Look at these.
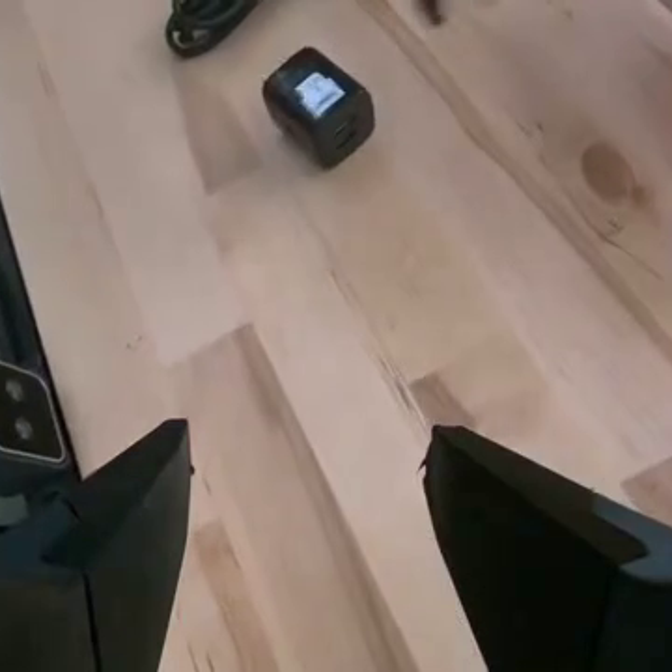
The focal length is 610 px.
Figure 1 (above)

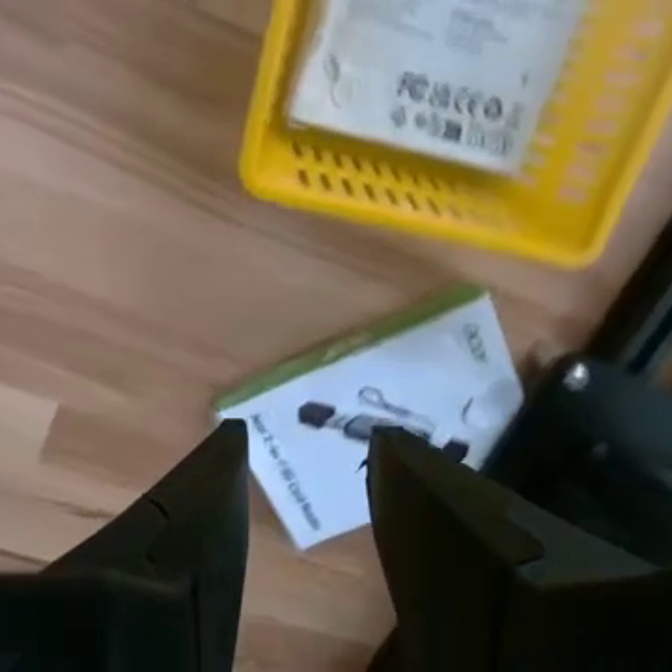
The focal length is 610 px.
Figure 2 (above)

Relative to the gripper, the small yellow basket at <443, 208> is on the right.
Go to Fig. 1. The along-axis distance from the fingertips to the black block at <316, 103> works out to 16.7 cm.
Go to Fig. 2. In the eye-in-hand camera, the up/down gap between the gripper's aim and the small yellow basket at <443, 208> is 2.7 cm up.
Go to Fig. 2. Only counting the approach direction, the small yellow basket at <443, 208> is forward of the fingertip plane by 9.7 cm.
